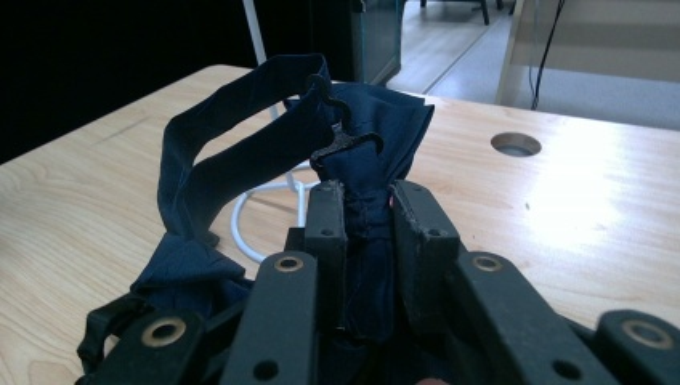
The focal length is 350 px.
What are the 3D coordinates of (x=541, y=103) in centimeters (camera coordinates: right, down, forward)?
(101.0, -44.3, 173.2)

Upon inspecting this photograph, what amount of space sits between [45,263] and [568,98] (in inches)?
81.81

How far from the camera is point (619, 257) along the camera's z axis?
248 mm

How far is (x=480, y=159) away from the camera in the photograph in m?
0.353

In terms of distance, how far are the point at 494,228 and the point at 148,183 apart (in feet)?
1.128

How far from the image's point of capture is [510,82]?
1.450 meters

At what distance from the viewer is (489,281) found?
0.065 meters

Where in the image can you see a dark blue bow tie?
(364, 151)

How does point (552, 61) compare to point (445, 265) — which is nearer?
point (445, 265)

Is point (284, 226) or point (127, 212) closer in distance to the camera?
point (284, 226)

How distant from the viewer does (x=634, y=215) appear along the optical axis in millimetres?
277

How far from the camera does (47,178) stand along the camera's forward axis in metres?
0.398

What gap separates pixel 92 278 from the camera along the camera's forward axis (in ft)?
0.911

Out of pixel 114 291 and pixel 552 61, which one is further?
pixel 552 61

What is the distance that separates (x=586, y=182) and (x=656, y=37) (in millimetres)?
1193

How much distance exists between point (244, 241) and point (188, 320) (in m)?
0.242

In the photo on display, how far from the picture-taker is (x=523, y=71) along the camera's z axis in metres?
1.384

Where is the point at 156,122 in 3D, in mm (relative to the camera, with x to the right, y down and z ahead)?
(-257, -97, 487)
